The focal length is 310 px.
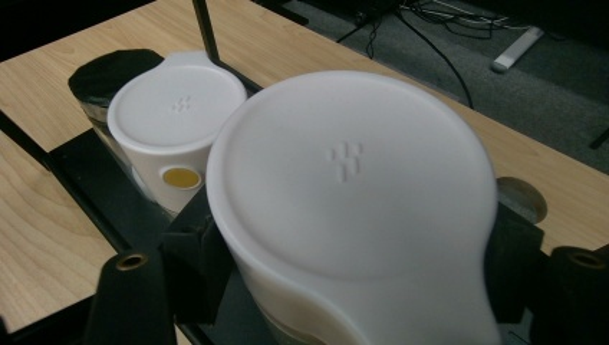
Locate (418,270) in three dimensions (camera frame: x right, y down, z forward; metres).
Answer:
(0.023, 0.019, 0.061)

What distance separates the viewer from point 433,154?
77 millimetres

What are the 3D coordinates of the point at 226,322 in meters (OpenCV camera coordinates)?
(-0.051, 0.098, 0.202)

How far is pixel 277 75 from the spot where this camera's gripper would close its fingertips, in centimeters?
29.4

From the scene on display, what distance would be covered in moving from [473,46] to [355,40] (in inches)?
22.64

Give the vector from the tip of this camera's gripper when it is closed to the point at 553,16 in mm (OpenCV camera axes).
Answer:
(95, -71, 17)

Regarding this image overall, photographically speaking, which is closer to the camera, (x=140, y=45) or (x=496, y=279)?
(x=496, y=279)

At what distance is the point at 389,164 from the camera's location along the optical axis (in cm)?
7.6

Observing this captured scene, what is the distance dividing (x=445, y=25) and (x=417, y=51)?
1.014 feet

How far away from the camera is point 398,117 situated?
0.275 feet

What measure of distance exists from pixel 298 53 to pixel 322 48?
0.04 m

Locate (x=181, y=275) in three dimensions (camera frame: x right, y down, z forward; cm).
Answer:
(-2.8, 2.3, 7.1)

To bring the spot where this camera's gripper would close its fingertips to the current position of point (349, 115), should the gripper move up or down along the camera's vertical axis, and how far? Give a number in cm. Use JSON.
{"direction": "up", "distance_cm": 2.2}

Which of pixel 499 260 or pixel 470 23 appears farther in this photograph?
pixel 470 23

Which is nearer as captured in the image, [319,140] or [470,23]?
[319,140]

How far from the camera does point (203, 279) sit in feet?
0.23

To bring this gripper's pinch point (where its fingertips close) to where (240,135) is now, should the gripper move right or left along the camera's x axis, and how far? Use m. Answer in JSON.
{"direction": "left", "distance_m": 0.026}

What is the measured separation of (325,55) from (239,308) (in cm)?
31.9

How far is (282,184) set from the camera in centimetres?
7.4

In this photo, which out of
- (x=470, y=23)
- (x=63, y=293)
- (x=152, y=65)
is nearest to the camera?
(x=152, y=65)

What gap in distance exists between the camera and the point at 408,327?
0.182 feet

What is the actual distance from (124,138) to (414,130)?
0.11 metres

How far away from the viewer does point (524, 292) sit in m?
0.07

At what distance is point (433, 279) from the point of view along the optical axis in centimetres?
6.0

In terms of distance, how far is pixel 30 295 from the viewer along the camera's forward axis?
0.22m

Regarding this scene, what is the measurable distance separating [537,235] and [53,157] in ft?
1.15

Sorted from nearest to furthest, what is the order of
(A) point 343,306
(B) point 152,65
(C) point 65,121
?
(A) point 343,306 → (B) point 152,65 → (C) point 65,121
